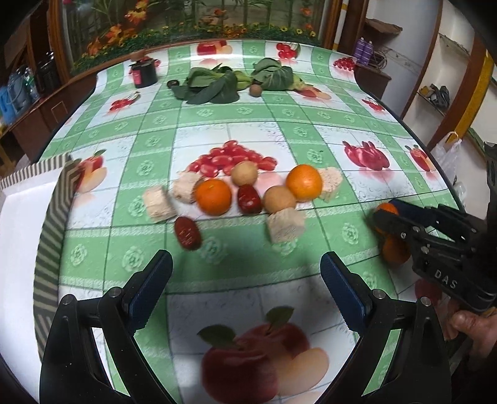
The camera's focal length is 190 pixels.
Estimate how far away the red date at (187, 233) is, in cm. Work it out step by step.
True size ~ 2.8 cm
Opposite edges: (181, 216), (193, 250)
Size in the image = sqrt((193 - 181)**2 + (250 - 216)**2) = 36 px
Distance = focal length * true size / size in the image = 190 * 2.8 / 36 = 14.8 cm
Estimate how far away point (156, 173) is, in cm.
18.3
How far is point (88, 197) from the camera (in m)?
0.160
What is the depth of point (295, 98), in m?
0.310
